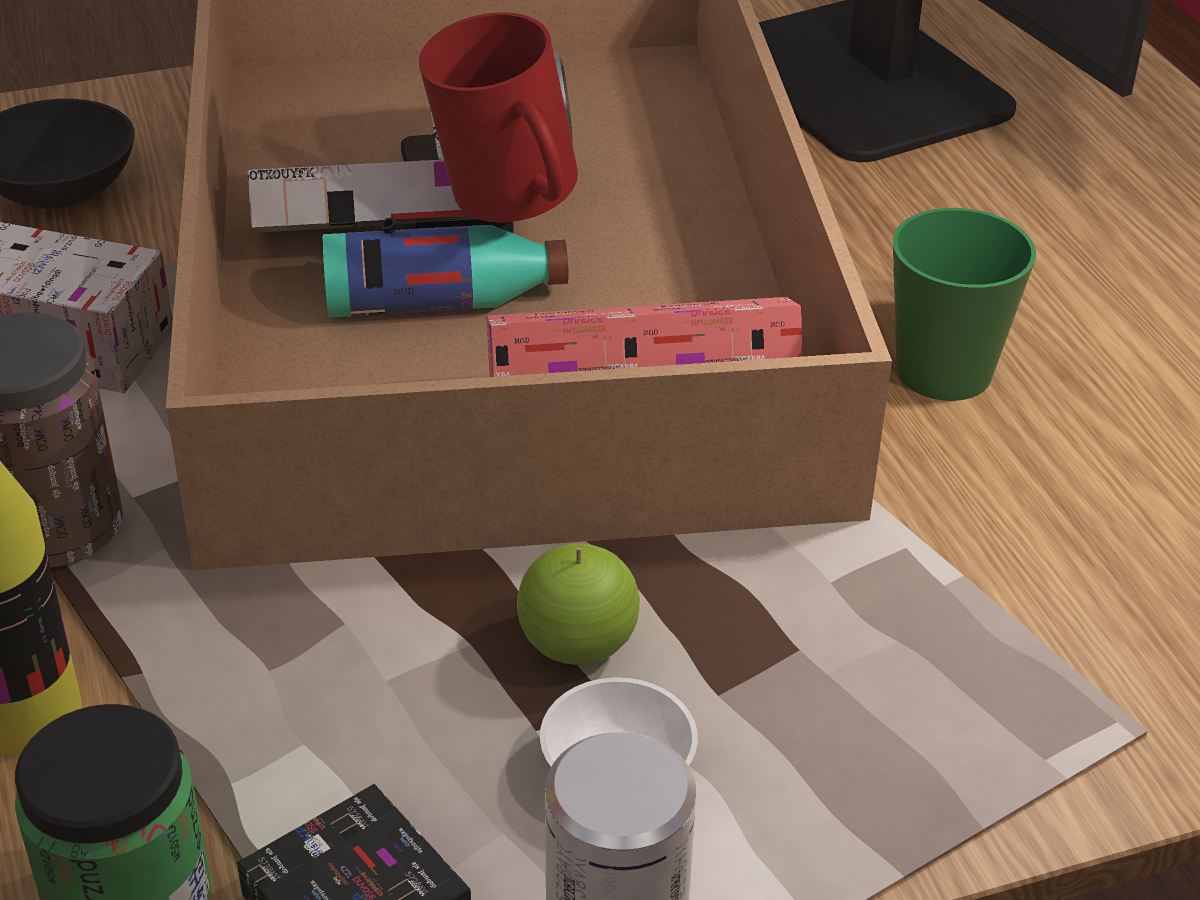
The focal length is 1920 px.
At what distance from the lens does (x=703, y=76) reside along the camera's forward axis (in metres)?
1.556

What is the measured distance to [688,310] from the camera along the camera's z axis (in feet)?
3.780

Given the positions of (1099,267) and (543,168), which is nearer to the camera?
(543,168)

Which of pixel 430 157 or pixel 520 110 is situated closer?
pixel 520 110

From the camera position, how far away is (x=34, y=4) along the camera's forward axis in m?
3.174

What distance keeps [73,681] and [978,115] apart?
84.9 centimetres

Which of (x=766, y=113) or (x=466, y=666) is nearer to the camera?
(x=466, y=666)

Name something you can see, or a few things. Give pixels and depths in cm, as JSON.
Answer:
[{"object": "bowl", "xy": [61, 151], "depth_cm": 145.0}, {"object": "mug", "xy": [502, 122], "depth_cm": 119.1}]

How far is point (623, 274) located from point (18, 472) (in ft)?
1.510

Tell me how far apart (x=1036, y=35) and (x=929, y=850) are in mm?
639

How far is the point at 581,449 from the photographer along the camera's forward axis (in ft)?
3.570

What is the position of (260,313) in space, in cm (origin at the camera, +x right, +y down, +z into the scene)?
(-23.0, -9.2, 129.9)

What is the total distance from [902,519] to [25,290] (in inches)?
22.27

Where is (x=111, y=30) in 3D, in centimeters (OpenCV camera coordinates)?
(-79.1, -67.9, 310.9)

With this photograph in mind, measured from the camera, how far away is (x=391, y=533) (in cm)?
111.1

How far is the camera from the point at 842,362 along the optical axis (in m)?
1.073

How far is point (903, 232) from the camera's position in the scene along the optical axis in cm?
122.4

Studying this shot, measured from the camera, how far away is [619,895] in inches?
32.81
